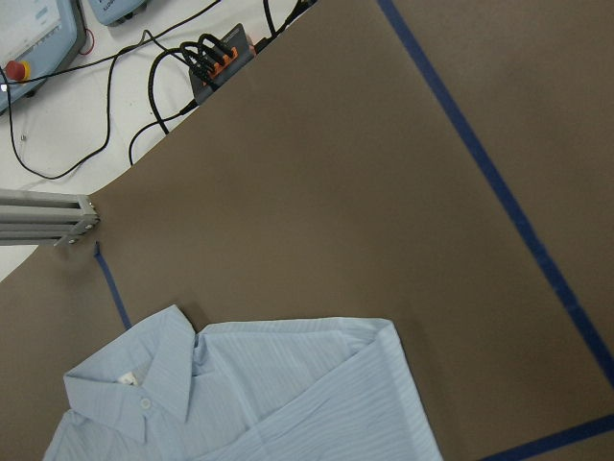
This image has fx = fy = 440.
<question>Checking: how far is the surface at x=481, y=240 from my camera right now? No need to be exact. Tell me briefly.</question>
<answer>Around 337 mm.</answer>
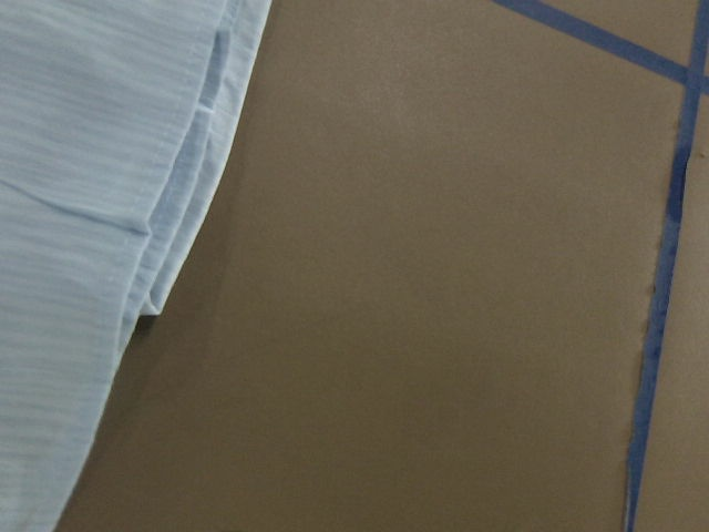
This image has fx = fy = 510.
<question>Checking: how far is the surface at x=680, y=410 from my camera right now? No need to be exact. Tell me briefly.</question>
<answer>Around 240 mm.</answer>
